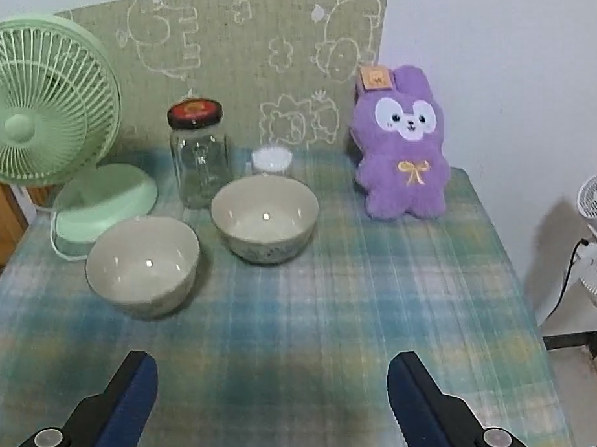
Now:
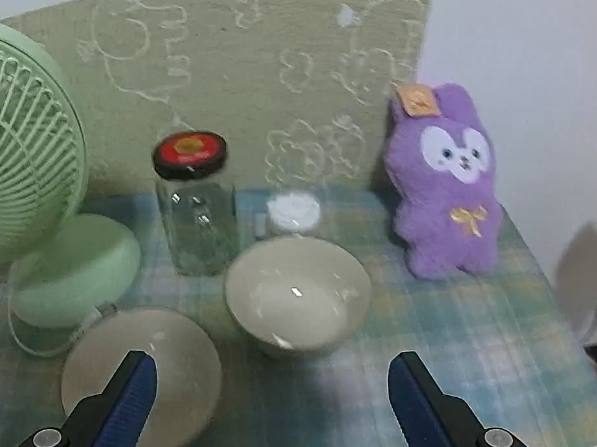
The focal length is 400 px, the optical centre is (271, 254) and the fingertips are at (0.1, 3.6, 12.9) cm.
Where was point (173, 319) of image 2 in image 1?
[172, 224]
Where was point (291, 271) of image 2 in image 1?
[264, 199]
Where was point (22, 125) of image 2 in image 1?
[80, 83]
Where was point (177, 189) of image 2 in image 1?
[184, 137]
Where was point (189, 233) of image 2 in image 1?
[193, 175]
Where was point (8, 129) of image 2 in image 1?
[70, 84]
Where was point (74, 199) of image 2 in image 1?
[110, 137]
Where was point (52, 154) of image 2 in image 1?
[98, 103]
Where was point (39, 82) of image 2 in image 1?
[92, 57]
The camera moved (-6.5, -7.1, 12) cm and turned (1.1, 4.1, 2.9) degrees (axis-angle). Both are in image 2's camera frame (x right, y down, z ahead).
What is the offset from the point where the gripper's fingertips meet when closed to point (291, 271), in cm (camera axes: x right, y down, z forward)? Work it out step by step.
Same point in image 1: (264, 199)
Lens distortion: small
Corrected for the turn = (264, 199) rotated by (-1.1, -4.1, -2.9) degrees = (233, 208)
Shift in y = 208 - 271 = -63 px
Pixels from centre = 208 - 254 = -46 px
Depth = (focal length × move down - pixels from centre × move ahead) / shift = (400 × (-7.1) - (-46) × 12) / (-63) = (-2840 - (-552)) / (-63) = -2288 / (-63) = 36.3 cm
Right of the camera = (x - centre x) × depth / focal length = (291 - 271) × 36.3 / 400 = 1.8 cm
Down from the camera = (y - centre y) × depth / focal length = (271 - 254) × 36.3 / 400 = 1.5 cm
From the fingertips = (right, down, depth) - fingertips = (1.8, 1.5, 36.3) - (0.1, 3.6, 12.9) = (1.7, -2.1, 23.4) cm
Would closing now pinch that exact spot? no
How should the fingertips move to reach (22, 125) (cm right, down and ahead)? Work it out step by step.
Same point in image 1: (80, 83)
Lens distortion: too large to triangulate
Estimated depth ≈ 20.0 cm
Right of the camera ≈ -15.1 cm
Down from the camera ≈ -7.9 cm
From the fingertips = (right, down, depth) - fingertips = (-15.1, -7.9, 20.0) - (0.1, 3.6, 12.9) = (-15.2, -11.5, 7.1) cm
Would closing now pinch that exact spot? no
